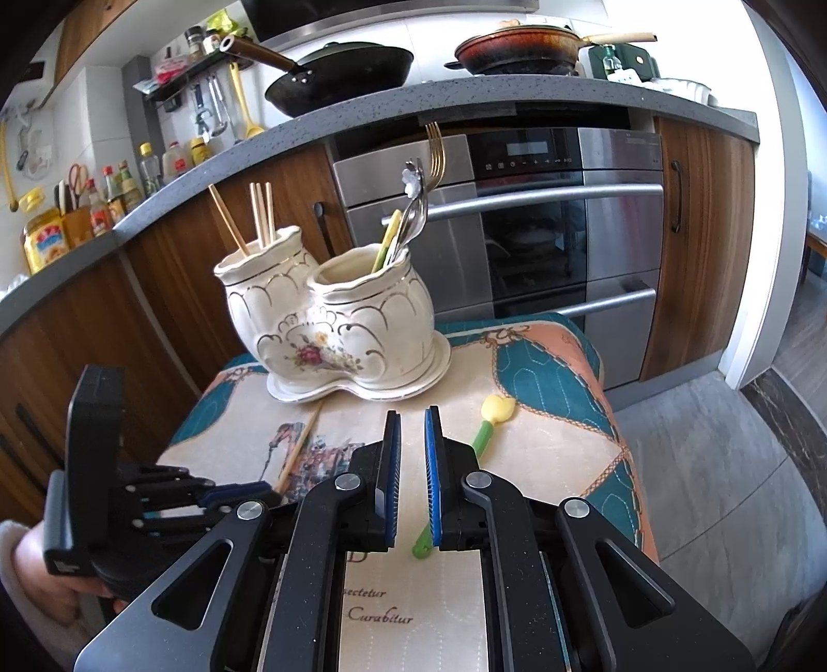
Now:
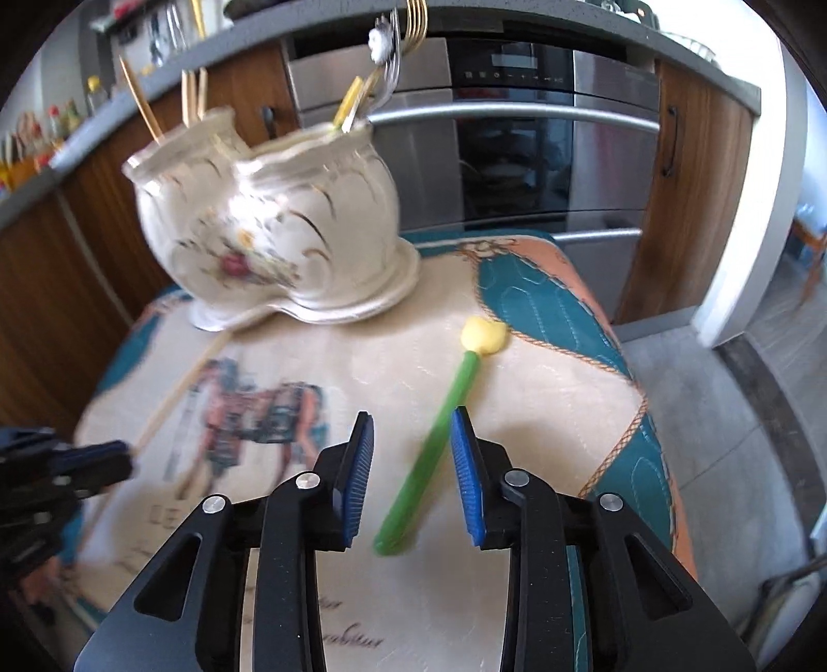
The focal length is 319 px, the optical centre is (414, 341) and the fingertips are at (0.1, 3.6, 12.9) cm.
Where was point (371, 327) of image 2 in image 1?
[414, 403]
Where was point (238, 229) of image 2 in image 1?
[316, 331]
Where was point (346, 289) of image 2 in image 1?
[396, 376]
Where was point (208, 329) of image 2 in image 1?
[283, 399]
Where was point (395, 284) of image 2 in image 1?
[432, 371]
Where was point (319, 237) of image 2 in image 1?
[376, 341]
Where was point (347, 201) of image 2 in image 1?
[395, 316]
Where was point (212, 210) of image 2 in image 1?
[294, 315]
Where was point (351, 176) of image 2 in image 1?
[398, 297]
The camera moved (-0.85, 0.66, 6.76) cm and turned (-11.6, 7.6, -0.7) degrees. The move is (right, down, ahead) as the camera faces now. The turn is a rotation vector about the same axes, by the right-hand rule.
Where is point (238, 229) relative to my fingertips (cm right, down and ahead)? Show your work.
Match in image 1: (316, 331)
Lens distortion: too large to triangulate
Depth ≈ 14.8 cm
Right of the camera ≈ -9.6 cm
Down from the camera ≈ -6.2 cm
From the fingertips = (right, down, depth) - fingertips = (-9.6, -6.2, 14.8) - (0.1, 3.6, 12.9) = (-9.7, -9.8, 1.9) cm
Between the fingers? no
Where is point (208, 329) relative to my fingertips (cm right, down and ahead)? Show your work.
Match in image 1: (283, 399)
Lens distortion: too large to triangulate
Depth ≈ 19.6 cm
Right of the camera ≈ -14.9 cm
Down from the camera ≈ -0.9 cm
From the fingertips = (right, down, depth) - fingertips = (-14.9, -0.9, 19.6) - (0.1, 3.6, 12.9) = (-15.0, -4.5, 6.7) cm
Between the fingers? no
